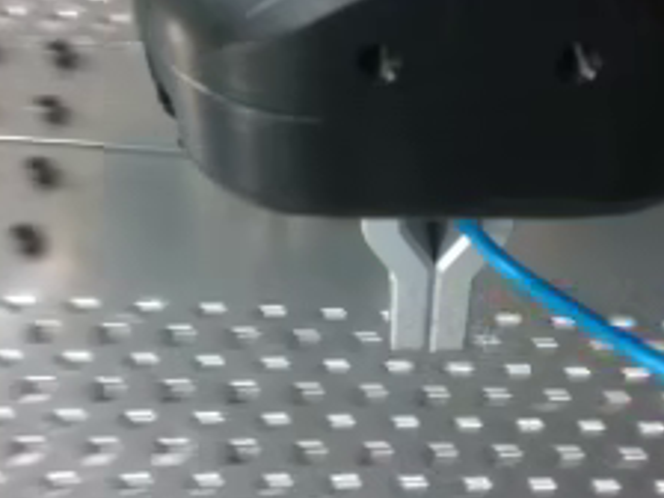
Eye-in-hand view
Tell me the distance from the viewpoint to pixel (457, 431). In cm, please.
27.7 cm, roughly.
How far into the scene is pixel (535, 440), counting from the camera (cm)?
27.7 cm, roughly.
the depth at pixel (647, 277) (cm)?
Somewhere near 32.2 cm.
How far back from the lens is pixel (546, 457) (cm)?
It's about 27.4 cm away.
